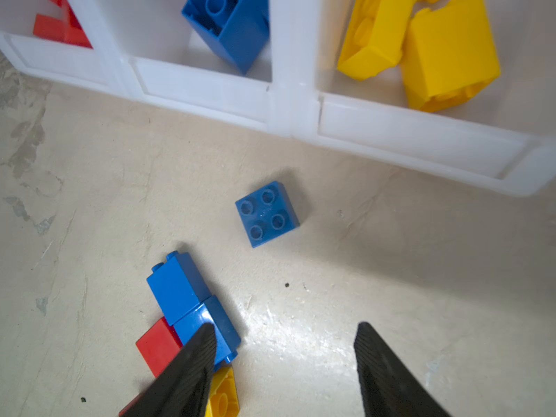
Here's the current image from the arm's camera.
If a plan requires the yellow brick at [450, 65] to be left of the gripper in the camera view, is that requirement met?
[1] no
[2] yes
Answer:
[1] no
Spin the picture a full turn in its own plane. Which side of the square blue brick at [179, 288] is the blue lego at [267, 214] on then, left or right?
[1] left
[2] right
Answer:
[2] right
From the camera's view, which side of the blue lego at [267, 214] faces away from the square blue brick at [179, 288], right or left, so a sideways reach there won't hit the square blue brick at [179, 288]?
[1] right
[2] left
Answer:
[1] right
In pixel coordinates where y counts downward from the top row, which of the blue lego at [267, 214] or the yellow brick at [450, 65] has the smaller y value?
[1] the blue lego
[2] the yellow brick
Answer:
[2] the yellow brick
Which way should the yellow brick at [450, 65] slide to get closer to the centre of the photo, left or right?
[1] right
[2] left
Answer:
[2] left
